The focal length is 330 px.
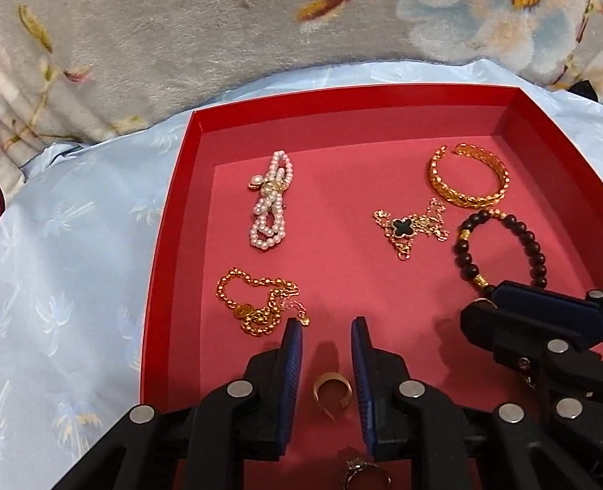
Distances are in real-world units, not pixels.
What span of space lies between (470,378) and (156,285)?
14.5cm

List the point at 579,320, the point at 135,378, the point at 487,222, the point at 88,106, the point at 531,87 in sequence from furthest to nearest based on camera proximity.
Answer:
the point at 88,106 > the point at 531,87 > the point at 487,222 > the point at 135,378 > the point at 579,320

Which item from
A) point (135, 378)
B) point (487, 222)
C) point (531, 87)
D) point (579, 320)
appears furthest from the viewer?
point (531, 87)

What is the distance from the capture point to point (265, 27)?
24.8 cm

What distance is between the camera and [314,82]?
29.0cm

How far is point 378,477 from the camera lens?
0.355 ft

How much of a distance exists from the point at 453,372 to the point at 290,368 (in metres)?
0.087

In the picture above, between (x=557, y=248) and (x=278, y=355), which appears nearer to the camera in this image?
(x=278, y=355)

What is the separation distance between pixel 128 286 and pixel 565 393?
0.704ft

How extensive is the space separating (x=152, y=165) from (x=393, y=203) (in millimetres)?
196

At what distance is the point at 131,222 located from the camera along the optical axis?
0.212m

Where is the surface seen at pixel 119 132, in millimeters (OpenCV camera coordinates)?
(-215, -129, 322)

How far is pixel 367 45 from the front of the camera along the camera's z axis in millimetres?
269

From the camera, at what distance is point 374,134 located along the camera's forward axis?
221 mm

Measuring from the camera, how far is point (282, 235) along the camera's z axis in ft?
0.588

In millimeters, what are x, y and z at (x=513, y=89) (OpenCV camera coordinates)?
(157, -118, 186)

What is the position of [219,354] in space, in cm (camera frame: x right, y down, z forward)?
(-4.0, 5.3, 15.0)

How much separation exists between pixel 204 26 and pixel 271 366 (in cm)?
28.7

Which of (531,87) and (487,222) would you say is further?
(531,87)

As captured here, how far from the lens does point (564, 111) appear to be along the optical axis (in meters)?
0.244

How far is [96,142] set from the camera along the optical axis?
325 millimetres

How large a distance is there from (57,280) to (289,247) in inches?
6.70
